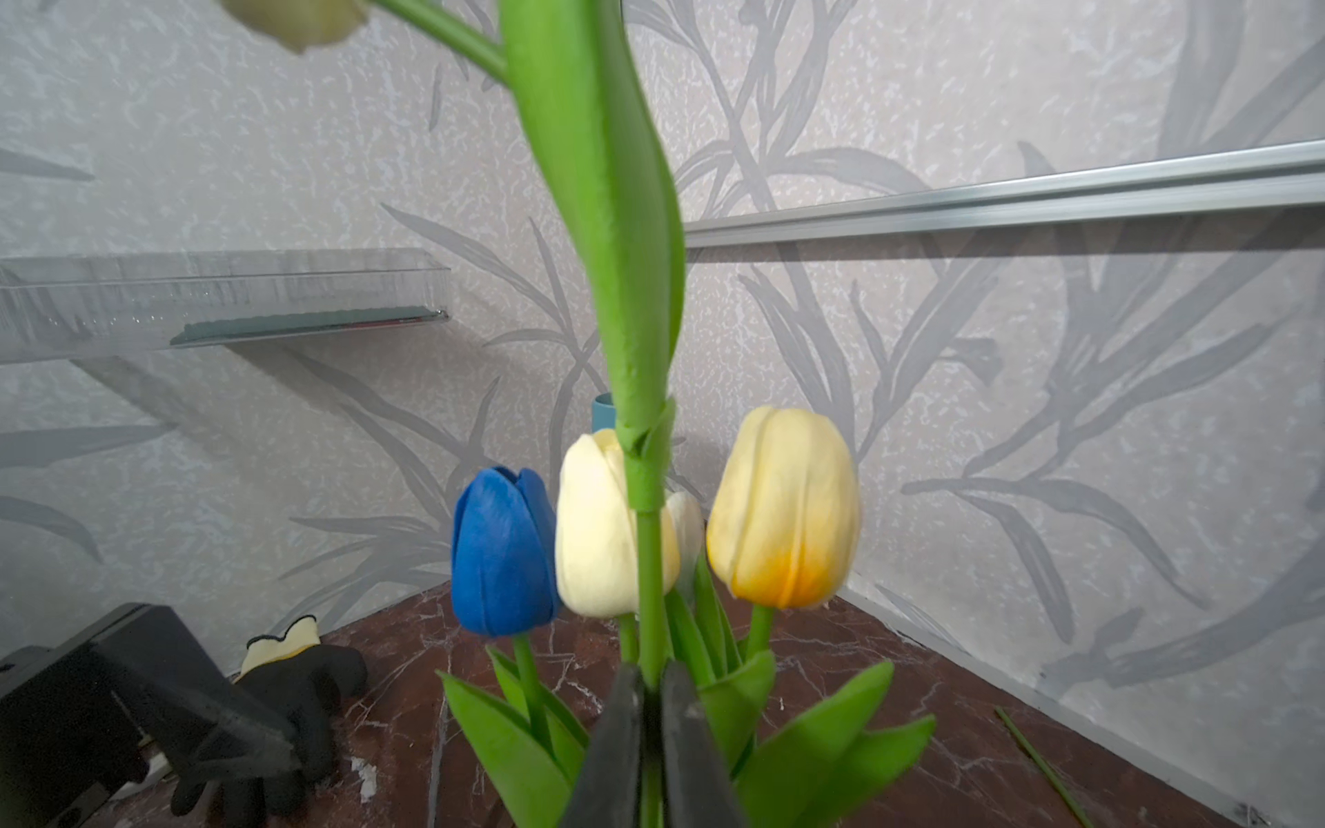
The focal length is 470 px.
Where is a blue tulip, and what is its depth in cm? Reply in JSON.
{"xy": [504, 536], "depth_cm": 12.4}
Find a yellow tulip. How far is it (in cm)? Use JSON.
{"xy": [784, 519], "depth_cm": 10.1}
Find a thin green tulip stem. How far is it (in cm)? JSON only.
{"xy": [526, 665], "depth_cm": 14.5}
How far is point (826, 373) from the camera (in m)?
0.538
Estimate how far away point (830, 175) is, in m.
0.481
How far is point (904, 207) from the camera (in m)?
0.396
